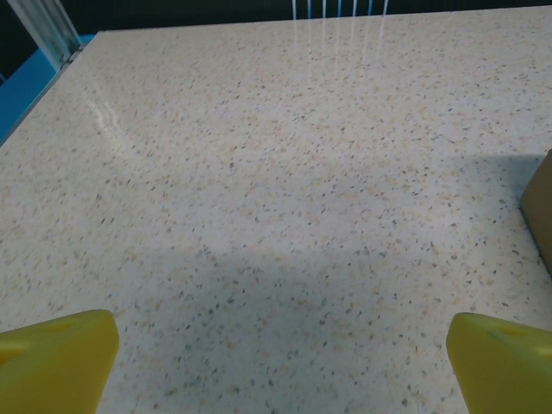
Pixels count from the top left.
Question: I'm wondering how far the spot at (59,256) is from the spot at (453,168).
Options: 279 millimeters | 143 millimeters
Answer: 279 millimeters

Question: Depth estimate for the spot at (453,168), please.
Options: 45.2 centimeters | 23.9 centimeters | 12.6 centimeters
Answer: 23.9 centimeters

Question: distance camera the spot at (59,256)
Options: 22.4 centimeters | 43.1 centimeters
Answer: 22.4 centimeters

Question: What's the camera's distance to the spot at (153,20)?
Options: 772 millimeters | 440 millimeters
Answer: 440 millimeters

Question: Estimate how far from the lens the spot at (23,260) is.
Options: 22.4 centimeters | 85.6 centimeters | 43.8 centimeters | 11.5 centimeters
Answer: 22.4 centimeters

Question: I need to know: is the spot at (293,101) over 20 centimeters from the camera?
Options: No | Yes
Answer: Yes

